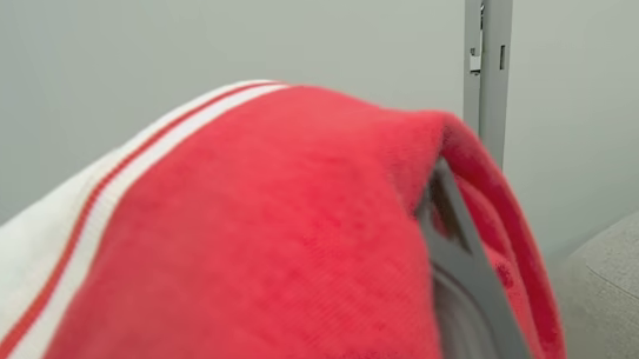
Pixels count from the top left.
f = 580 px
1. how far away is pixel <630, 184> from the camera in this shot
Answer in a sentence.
Along the camera's viewing axis, pixel <630, 184> is 980mm out.
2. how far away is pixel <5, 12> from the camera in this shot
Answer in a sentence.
Along the camera's viewing axis, pixel <5, 12> is 491mm out.
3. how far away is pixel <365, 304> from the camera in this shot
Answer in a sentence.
Along the camera's viewing axis, pixel <365, 304> is 63mm out.
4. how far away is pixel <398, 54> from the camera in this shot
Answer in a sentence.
Along the camera's viewing axis, pixel <398, 54> is 682mm out.
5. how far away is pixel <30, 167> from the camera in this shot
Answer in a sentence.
Along the camera's viewing axis, pixel <30, 167> is 543mm out.
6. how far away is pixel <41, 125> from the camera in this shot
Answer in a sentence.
Along the camera's viewing axis, pixel <41, 125> is 536mm out.
